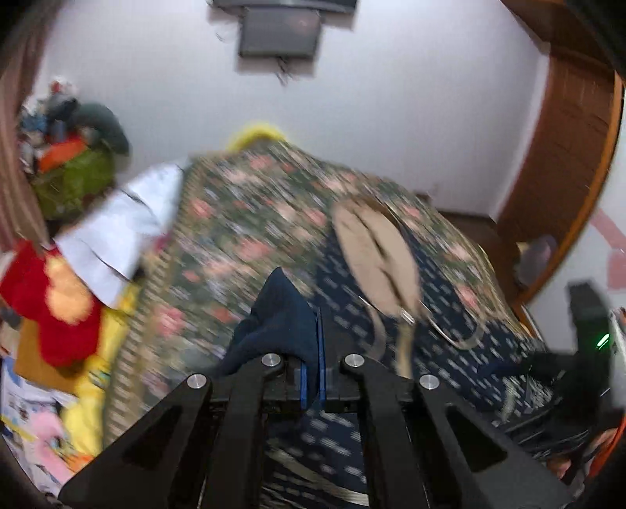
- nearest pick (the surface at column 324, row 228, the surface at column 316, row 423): The surface at column 316, row 423
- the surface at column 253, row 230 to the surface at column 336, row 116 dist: 106 cm
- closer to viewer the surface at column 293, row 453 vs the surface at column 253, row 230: The surface at column 293, row 453
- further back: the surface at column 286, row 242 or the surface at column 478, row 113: The surface at column 478, row 113
